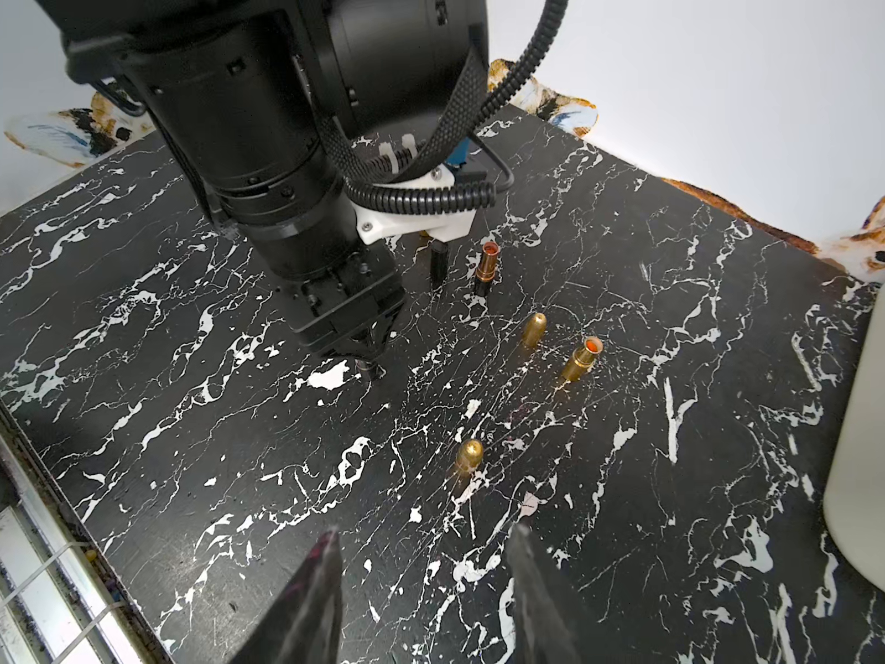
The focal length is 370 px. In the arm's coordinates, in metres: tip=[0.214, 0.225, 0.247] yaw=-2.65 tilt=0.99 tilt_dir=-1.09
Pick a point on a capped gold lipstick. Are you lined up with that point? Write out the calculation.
Capped gold lipstick: at (469, 455)
Going straight down, the gripper lands at: (428, 561)
Offset right in the picture ≈ 0.030 m
Offset up in the picture ≈ 0.064 m
Picture right, in the arm's axes = (cos(yaw), sin(yaw)) = (cos(-2.65), sin(-2.65)) = (-0.882, -0.472)
Picture up, in the arm's axes = (-sin(yaw), cos(yaw)) = (0.472, -0.882)
Move = offset right · picture right + offset up · picture up = 0.030 · (-0.882, -0.472) + 0.064 · (0.472, -0.882) = (0.004, -0.071) m
New position = tip + move = (0.214, 0.225) + (0.004, -0.071) = (0.218, 0.154) m
Length of the move = √(0.004² + (-0.071)²) = 0.071 m
Lined up (within 0.02 m)? 0.071 ≥ 0.02, so no
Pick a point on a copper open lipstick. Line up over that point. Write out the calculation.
Copper open lipstick: at (488, 262)
Going straight down, the gripper lands at: (428, 561)
Offset right in the picture ≈ 0.058 m
Offset up in the picture ≈ 0.244 m
Picture right, in the arm's axes = (cos(yaw), sin(yaw)) = (cos(-2.65), sin(-2.65)) = (-0.882, -0.472)
Picture up, in the arm's axes = (-sin(yaw), cos(yaw)) = (0.472, -0.882)
Move = offset right · picture right + offset up · picture up = 0.058 · (-0.882, -0.472) + 0.244 · (0.472, -0.882) = (0.064, -0.243) m
New position = tip + move = (0.214, 0.225) + (0.064, -0.243) = (0.278, -0.018) m
Length of the move = √(0.064² + (-0.243)²) = 0.251 m
Already lined up (within 0.02 m)? 0.251 ≥ 0.02, so no
